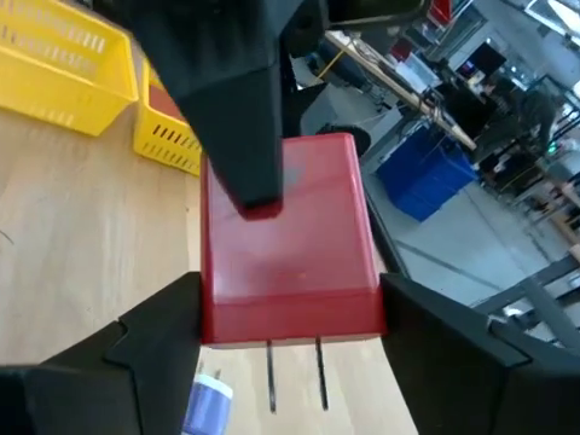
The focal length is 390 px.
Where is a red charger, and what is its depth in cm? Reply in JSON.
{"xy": [289, 260], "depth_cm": 9.5}
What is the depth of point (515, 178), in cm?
464.8
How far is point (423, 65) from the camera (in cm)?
263.4
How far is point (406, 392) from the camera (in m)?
0.087
